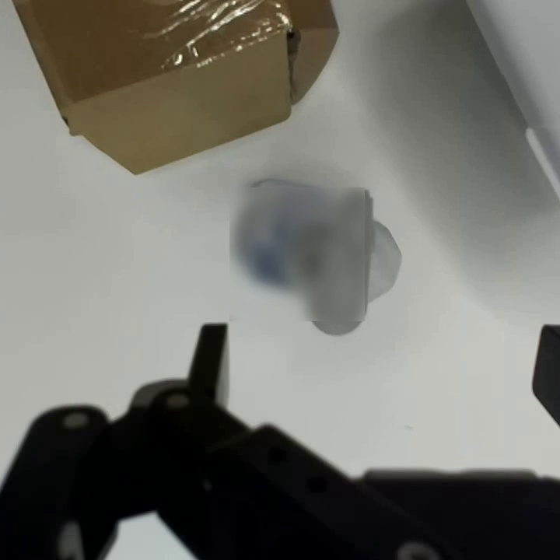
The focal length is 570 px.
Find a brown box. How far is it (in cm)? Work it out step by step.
Position in the image: (179, 75)
Opposite edges: (49, 86), (309, 86)
Apparent size = 309 - 49 = 260 px
Actual size ≈ 12.7 cm
Distance from the camera = focal length * actual size / apparent size = 570 * 12.7 / 260 = 27.8 cm
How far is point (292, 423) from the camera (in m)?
0.374
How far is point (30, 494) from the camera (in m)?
0.089
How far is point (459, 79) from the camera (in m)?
0.326
